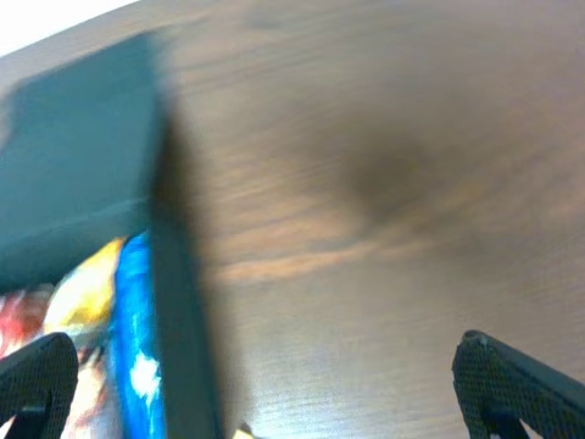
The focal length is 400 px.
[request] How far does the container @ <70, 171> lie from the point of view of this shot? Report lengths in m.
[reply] ~0.309 meters
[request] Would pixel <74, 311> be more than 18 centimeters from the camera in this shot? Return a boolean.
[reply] True
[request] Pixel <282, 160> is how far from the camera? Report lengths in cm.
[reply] ~35.7 centimeters
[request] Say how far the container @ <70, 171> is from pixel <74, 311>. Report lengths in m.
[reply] ~0.116 meters
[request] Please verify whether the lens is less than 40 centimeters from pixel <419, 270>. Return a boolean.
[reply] True
